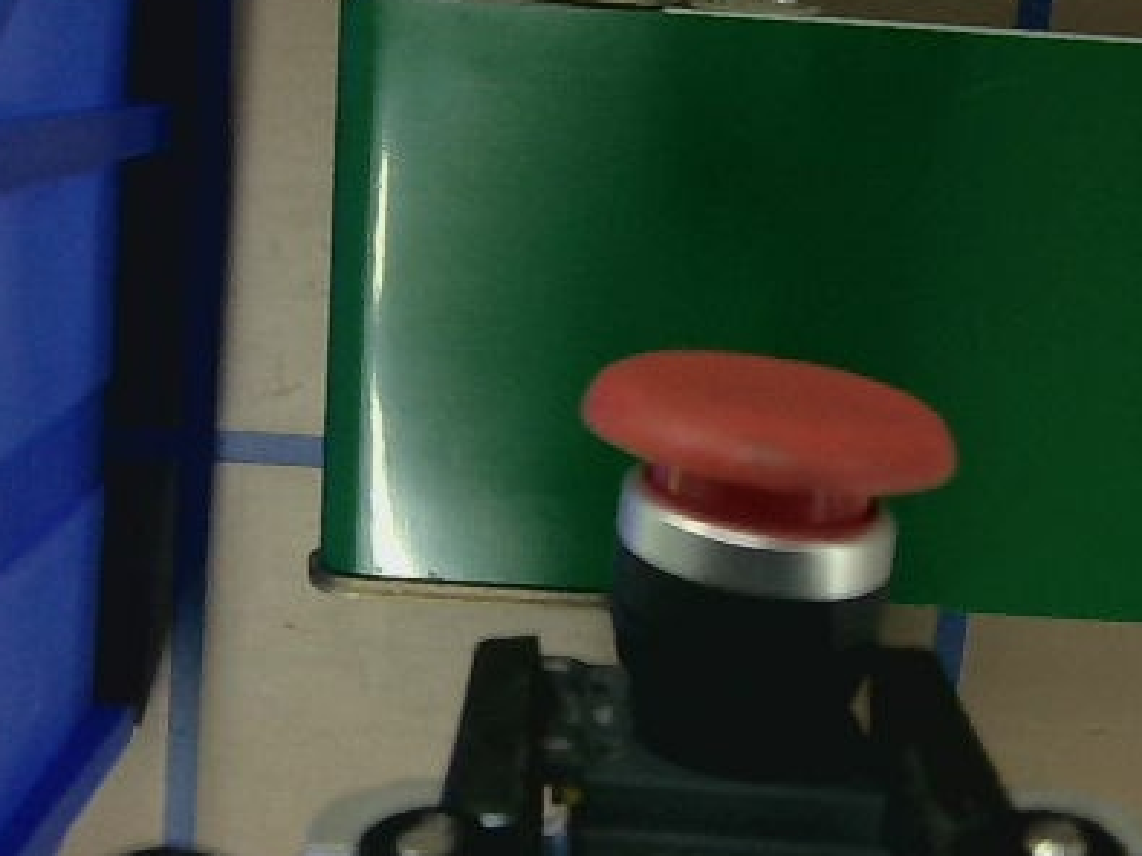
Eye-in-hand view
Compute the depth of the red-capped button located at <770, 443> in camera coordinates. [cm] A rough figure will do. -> 16 cm
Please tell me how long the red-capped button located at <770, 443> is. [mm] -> 48 mm
